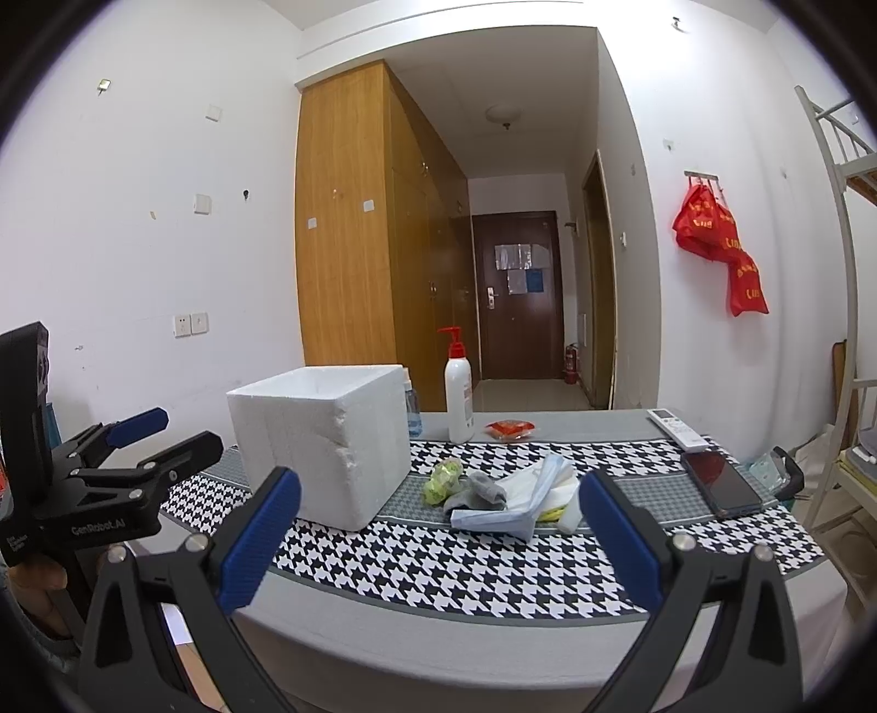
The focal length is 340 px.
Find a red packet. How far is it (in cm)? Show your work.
Position in the image: (509, 428)
Opposite edges: (487, 431), (533, 431)
Apparent span = 533 - 487 = 46 px
Physical span: about 8.4 cm
Distance = focal length * physical span / apparent span = 340 * 8.4 / 46 = 62.1 cm
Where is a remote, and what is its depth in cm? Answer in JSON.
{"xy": [677, 428], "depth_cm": 47.6}
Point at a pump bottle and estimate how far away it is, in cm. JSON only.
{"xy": [459, 397], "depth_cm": 56.3}
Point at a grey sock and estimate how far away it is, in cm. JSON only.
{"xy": [481, 492], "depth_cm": 33.9}
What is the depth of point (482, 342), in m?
4.132
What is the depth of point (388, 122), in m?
1.493
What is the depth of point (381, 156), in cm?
148.3
